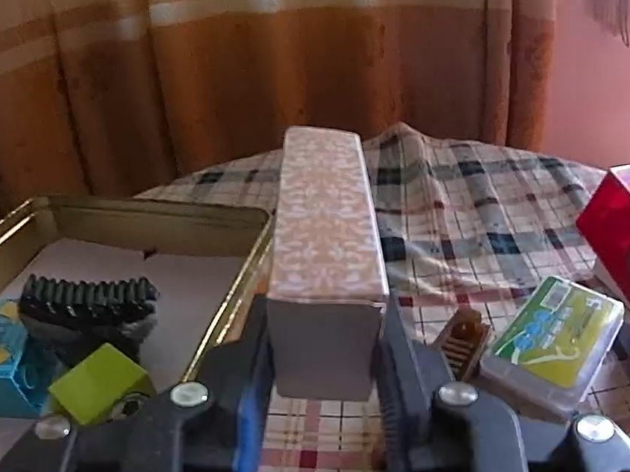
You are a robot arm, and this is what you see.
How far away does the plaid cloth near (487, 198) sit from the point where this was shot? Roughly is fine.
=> The depth is 35 centimetres.
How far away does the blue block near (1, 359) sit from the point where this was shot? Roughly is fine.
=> The depth is 17 centimetres.
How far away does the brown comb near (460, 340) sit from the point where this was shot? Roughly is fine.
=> The depth is 21 centimetres.
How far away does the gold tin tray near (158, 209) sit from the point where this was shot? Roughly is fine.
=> The depth is 29 centimetres.
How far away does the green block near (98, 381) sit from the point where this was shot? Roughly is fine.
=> The depth is 16 centimetres.
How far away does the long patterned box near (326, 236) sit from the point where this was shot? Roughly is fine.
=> The depth is 11 centimetres.
